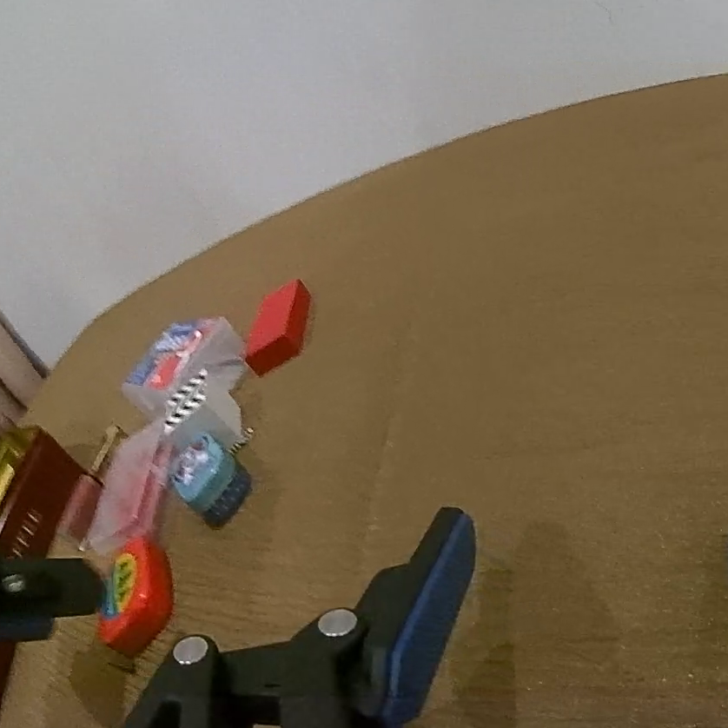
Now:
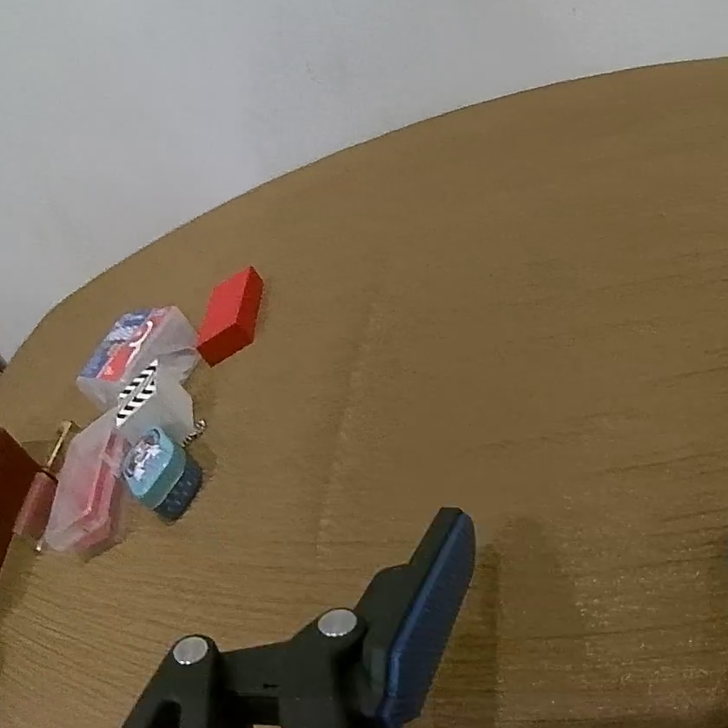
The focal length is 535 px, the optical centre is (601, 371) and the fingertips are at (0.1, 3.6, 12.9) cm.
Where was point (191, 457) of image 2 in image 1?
[239, 464]
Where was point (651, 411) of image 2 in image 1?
[675, 423]
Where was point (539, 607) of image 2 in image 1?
[556, 610]
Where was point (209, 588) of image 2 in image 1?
[253, 589]
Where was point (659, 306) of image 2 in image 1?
[687, 319]
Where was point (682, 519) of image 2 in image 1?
[700, 525]
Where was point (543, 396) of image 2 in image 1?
[572, 409]
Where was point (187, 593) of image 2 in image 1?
[231, 593]
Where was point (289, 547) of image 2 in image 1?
[333, 551]
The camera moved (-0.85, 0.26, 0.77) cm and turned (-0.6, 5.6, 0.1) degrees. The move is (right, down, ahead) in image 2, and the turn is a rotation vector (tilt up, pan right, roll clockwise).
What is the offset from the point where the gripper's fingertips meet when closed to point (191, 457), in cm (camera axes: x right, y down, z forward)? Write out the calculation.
Match in image 1: (239, 464)
Lens distortion: too large to triangulate
Estimated depth ~ 18.8 cm
Right of the camera ~ -18.7 cm
Down from the camera ~ 3.9 cm
Offset = (right, down, depth) - fingertips = (-18.7, 3.9, 18.8) - (0.1, 3.6, 12.9) = (-18.8, 0.3, 5.9) cm
If I closed now, would that point be between the fingertips? no
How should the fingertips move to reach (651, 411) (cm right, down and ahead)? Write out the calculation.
Match in image 1: (675, 423)
Lens distortion: small
With the camera's turn undone = (675, 423) rotated by (0.6, -5.6, -0.1) degrees = (622, 417)
Disparity in x = 622 - 651 = -29 px
Pixels from centre = 622 - 601 = 21 px
Depth = (focal length * move right - pixels from centre * move ahead) / disparity = (535 * (-0.85) - 21 * 0.77) / (-29) = (-454.75 - 16.17) / (-29) = -470.92 / (-29) = 16.2 cm
Right of the camera = (x - centre x) * depth / focal length = (651 - 601) * 16.2 / 535 = 1.5 cm
Down from the camera = (y - centre y) * depth / focal length = (411 - 371) * 16.2 / 535 = 1.2 cm
Offset = (right, down, depth) - fingertips = (1.5, 1.2, 16.2) - (0.1, 3.6, 12.9) = (1.4, -2.4, 3.3) cm
If I closed now, would that point be between the fingertips? no
